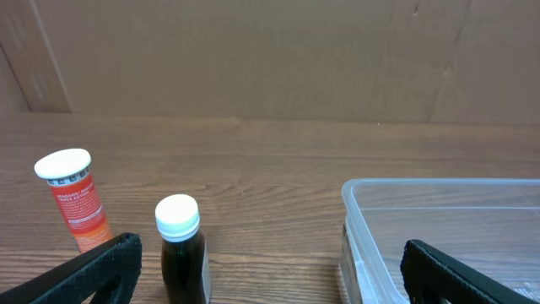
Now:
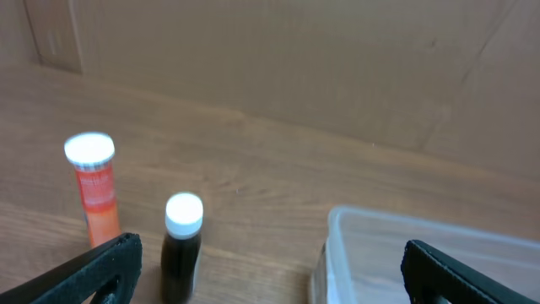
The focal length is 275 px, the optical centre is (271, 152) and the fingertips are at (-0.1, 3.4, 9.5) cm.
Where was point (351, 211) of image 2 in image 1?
[366, 181]
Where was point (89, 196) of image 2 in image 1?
[71, 214]
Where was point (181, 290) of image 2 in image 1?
[190, 299]
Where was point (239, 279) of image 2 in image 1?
[258, 283]
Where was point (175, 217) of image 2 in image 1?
[166, 218]
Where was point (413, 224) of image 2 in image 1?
[437, 183]
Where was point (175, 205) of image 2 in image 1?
[165, 206]
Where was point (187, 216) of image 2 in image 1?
[180, 215]
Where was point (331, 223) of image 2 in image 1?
[346, 198]
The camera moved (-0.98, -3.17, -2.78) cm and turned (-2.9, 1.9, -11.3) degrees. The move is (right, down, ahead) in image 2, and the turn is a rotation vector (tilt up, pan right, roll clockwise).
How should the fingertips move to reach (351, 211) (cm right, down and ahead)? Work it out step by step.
Same point in image 1: (366, 181)
Lens distortion: small
Corrected for the turn = (366, 181) rotated by (2.9, -1.9, 11.3) degrees = (349, 184)
Shift in y = 184 - 211 = -27 px
Pixels from centre = 184 - 152 = 32 px
Depth = (focal length · move down - pixels from centre · move ahead) / shift = (275 · (-3.17) - 32 · (-2.78)) / (-27) = (-871.75 - (-88.96)) / (-27) = -782.79 / (-27) = 29.0 cm
Right of the camera = (x - centre x) · depth / focal length = (351 - 271) · 29.0 / 275 = 8.4 cm
Down from the camera = (y - centre y) · depth / focal length = (211 - 152) · 29.0 / 275 = 6.2 cm
From the fingertips = (right, down, depth) - fingertips = (8.4, 6.2, 29.0) - (-0.1, 3.4, 9.5) = (8.5, 2.8, 19.5) cm
Would the fingertips close on that exact spot? no
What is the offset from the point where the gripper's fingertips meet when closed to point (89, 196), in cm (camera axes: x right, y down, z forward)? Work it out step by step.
Same point in image 1: (71, 214)
Lens distortion: small
Corrected for the turn = (71, 214) rotated by (2.9, -1.9, 11.3) degrees = (51, 159)
Shift in x = 51 - 89 = -38 px
Pixels from centre = 51 - 271 = -220 px
Depth = (focal length · move right - pixels from centre · move ahead) / shift = (275 · (-0.98) - (-220) · (-2.78)) / (-38) = (-269.5 - 611.6) / (-38) = -881.1 / (-38) = 23.2 cm
Right of the camera ≈ -15.6 cm
Down from the camera ≈ 3.7 cm
From the fingertips = (right, down, depth) - fingertips = (-15.6, 3.7, 23.2) - (-0.1, 3.4, 9.5) = (-15.5, 0.3, 13.7) cm
Would the fingertips close on that exact spot? no
